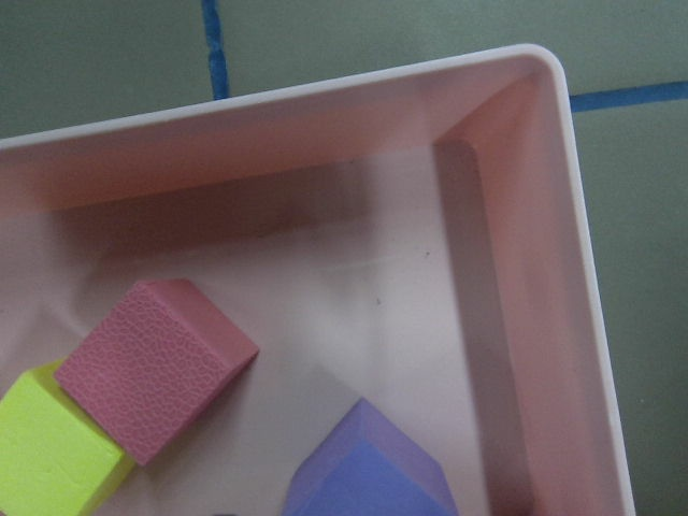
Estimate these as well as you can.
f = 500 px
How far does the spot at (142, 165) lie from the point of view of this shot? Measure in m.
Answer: 0.245 meters from the camera.
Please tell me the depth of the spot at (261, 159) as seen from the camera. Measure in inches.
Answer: Somewhere near 10.5 inches.
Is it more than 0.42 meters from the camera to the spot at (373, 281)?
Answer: No
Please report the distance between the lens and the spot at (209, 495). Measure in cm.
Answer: Its depth is about 29.4 centimeters.
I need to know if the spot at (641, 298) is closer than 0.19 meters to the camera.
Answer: No
